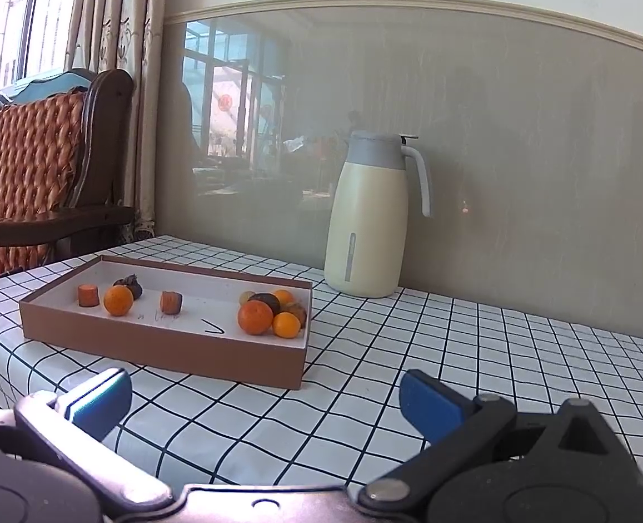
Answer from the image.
### What is the distance between the camera and pixel 379,413? Use a full sentence.
The depth at pixel 379,413 is 37.6 cm.

### Tell me how far into the scene pixel 409,45 sits, measured from the camera. Use a full sentence.
Pixel 409,45 sits 71.2 cm from the camera.

### Does the camera see pixel 76,213 at a greater distance than pixel 173,355? Return a boolean.
True

### Report the depth value at pixel 344,388. Use a full sentence.
Looking through the camera, pixel 344,388 is about 41.4 cm away.

